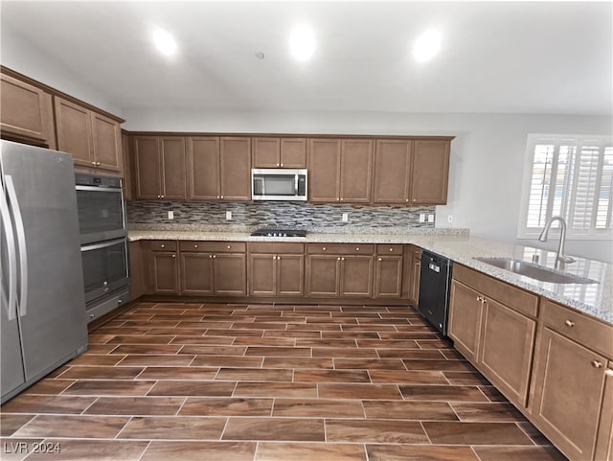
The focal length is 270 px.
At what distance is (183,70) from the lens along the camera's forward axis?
287 centimetres

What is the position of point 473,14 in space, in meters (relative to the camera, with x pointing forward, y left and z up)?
(2.02, -1.23, 1.59)

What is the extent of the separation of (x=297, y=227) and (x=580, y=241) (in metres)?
4.11

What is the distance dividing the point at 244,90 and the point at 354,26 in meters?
1.56

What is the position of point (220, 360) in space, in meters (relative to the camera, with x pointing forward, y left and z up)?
(2.31, 0.72, -1.10)

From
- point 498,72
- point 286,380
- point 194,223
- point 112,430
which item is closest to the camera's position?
point 112,430

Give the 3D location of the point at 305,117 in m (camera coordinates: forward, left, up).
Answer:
(3.82, 0.02, 1.58)

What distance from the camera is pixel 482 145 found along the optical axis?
12.6 ft

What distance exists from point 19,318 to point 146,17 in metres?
2.35

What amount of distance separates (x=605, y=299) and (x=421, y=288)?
5.98ft

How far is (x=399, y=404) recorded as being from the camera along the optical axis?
1844mm

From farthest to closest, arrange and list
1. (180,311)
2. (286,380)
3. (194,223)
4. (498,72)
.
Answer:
(194,223), (180,311), (498,72), (286,380)

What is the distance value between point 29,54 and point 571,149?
21.1ft

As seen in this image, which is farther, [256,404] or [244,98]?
[244,98]

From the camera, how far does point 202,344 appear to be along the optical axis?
2.57m

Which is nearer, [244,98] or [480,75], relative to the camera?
[480,75]

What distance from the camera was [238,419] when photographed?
1.71m

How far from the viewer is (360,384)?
2029mm

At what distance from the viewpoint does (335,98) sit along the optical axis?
135 inches

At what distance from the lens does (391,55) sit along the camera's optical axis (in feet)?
8.30

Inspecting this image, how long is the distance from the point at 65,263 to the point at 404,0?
318 centimetres

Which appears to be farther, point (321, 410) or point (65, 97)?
point (65, 97)

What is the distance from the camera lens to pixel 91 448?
1510mm
